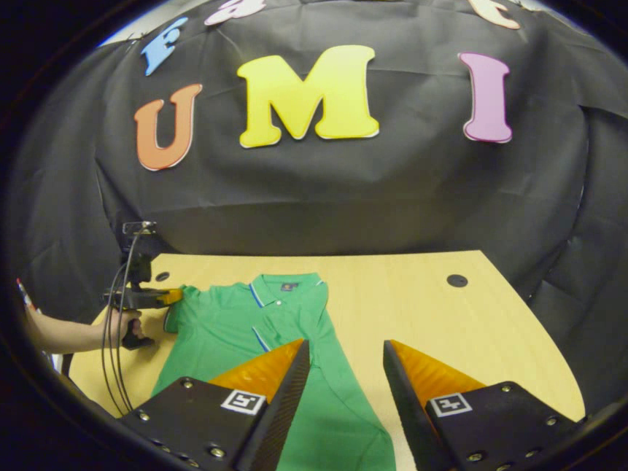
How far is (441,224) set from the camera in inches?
22.62

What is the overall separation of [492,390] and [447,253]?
634 mm

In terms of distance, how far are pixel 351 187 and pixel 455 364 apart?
1.613 ft

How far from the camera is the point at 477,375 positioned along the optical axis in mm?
226

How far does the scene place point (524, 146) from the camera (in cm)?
40.1

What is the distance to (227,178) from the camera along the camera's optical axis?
0.604 meters

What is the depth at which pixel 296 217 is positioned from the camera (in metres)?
0.626

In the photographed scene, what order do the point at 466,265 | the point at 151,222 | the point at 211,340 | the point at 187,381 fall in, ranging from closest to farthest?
1. the point at 187,381
2. the point at 211,340
3. the point at 466,265
4. the point at 151,222

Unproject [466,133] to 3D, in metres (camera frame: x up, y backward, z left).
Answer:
(0.297, -0.435, -0.364)

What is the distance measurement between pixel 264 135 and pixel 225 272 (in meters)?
0.425

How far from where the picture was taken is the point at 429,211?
561 millimetres

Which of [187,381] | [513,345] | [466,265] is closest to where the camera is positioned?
[187,381]

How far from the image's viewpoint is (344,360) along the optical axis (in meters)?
0.318

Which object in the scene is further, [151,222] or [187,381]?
[151,222]

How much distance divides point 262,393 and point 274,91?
651 mm

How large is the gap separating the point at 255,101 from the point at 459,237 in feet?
2.354

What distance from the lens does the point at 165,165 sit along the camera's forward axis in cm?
60.2

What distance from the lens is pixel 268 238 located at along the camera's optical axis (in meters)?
0.672

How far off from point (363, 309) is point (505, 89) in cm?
74.7

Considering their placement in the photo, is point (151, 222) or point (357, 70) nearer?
point (357, 70)

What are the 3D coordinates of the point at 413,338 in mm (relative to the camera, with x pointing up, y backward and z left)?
(-202, -336, -163)

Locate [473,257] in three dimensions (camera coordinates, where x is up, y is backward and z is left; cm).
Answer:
(-7.3, -55.8, -45.8)

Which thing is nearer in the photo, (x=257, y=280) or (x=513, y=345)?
(x=513, y=345)
